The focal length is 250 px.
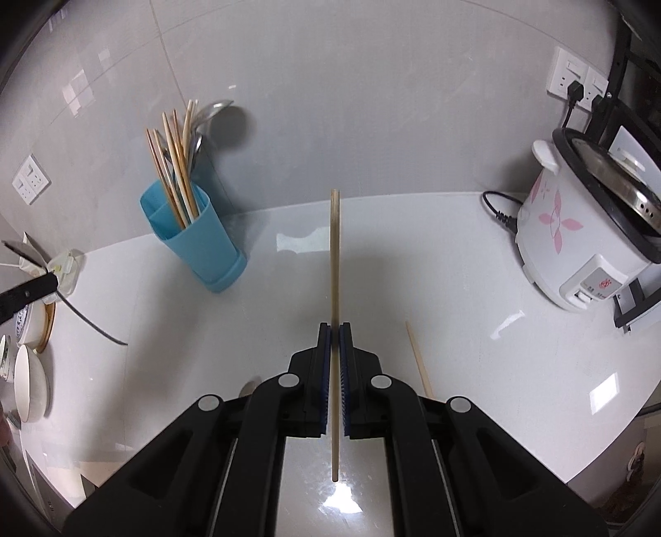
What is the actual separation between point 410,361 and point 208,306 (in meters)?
0.290

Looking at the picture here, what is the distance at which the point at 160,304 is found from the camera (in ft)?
1.141

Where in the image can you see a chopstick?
[335,256]

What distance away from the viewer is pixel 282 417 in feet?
0.222

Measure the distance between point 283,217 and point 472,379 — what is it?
0.375m

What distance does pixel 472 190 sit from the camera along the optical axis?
0.417 m

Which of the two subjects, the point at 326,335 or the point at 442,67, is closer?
the point at 326,335

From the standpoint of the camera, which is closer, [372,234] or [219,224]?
[219,224]

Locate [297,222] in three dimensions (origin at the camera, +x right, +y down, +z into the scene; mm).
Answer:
(-64, -76, 409)

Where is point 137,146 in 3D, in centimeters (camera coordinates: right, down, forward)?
(-29.9, -18.3, 26.1)

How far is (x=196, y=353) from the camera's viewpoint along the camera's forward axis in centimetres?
30.6

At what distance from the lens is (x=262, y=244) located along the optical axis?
0.391 m

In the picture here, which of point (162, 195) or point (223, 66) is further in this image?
point (162, 195)

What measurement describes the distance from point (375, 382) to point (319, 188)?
1.198 feet

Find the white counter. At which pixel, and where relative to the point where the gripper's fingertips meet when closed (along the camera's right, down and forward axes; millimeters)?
[475,289], offset (198, -6, 197)

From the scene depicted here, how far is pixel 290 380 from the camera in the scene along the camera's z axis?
7.9cm

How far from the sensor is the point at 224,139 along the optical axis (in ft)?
0.964

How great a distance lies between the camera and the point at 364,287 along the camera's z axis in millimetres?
342

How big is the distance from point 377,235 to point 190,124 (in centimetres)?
30.4
